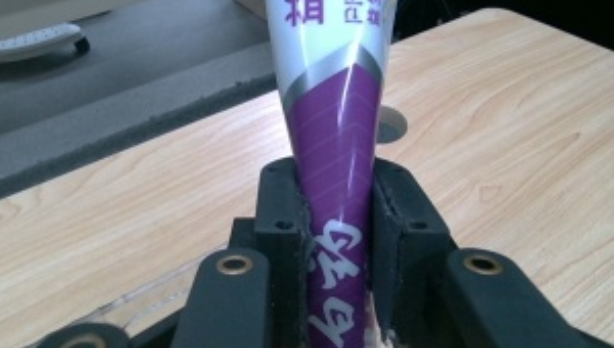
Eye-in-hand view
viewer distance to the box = box not found
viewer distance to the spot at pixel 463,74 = 40.2 cm
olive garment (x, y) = not in this picture
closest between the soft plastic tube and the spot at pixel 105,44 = the soft plastic tube
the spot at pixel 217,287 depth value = 6.5 cm
